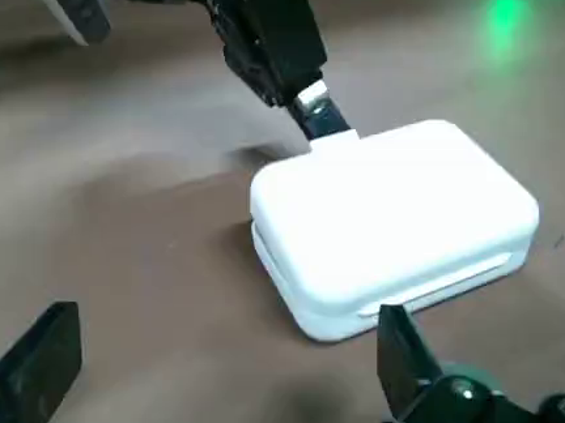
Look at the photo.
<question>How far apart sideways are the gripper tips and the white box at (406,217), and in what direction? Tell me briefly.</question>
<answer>2.6 inches right to line up with the white box at (406,217).</answer>
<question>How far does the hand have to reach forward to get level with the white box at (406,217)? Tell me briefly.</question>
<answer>That'd be 1.9 inches.</answer>
